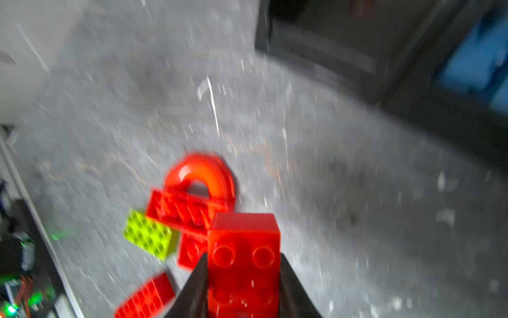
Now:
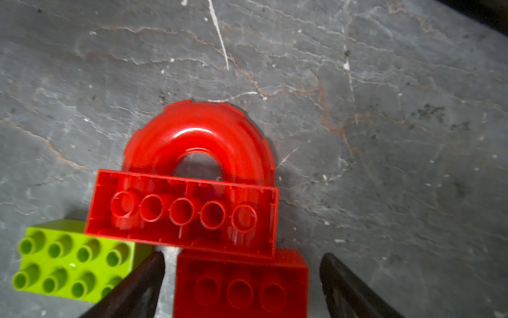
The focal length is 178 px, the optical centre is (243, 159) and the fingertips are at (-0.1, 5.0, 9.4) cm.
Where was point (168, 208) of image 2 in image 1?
[180, 212]
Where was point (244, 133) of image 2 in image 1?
[218, 174]
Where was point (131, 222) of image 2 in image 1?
[165, 216]
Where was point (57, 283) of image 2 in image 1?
[138, 239]
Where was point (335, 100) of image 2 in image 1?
[276, 156]
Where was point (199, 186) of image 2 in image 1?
[193, 201]
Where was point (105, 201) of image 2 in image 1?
[154, 204]
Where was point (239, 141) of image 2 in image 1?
[216, 178]
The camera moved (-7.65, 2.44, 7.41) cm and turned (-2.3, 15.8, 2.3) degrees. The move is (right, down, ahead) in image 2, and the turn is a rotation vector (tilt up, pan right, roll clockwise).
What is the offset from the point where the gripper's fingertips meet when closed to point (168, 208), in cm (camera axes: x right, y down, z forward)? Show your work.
In image 1: (180, 212)
Lens distortion: small
Without the rotation = (180, 212) rotated by (2.3, -15.8, -2.3) degrees = (121, 216)
Shift in x = 121 - 168 = -47 px
Pixels from centre = 121 - 243 = -122 px
Depth = (focal length * move right - pixels from centre * move ahead) / shift = (178 * (-7.65) - (-122) * 7.41) / (-47) = (-1361.7 - (-904.02)) / (-47) = -457.68 / (-47) = 9.7 cm
Right of the camera ≈ -4.1 cm
Down from the camera ≈ 2.5 cm
From the fingertips = (right, down, depth) - fingertips = (-4.1, 2.5, 9.7) - (-0.1, 5.0, 9.4) = (-4.0, -2.5, 0.3) cm
Between the fingers? no
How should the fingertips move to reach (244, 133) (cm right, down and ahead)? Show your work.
In image 1: (218, 174)
Lens distortion: small
Without the rotation = (218, 174) rotated by (2.3, -15.8, -2.3) degrees = (165, 170)
Shift in x = 165 - 244 = -79 px
Pixels from centre = 165 - 243 = -78 px
Depth = (focal length * move right - pixels from centre * move ahead) / shift = (178 * (-7.65) - (-78) * 7.41) / (-79) = (-1361.7 - (-577.98)) / (-79) = -783.72 / (-79) = 9.9 cm
Right of the camera ≈ 0.1 cm
Down from the camera ≈ -1.3 cm
From the fingertips = (right, down, depth) - fingertips = (0.1, -1.3, 9.9) - (-0.1, 5.0, 9.4) = (0.2, -6.3, 0.5) cm
Between the fingers? no
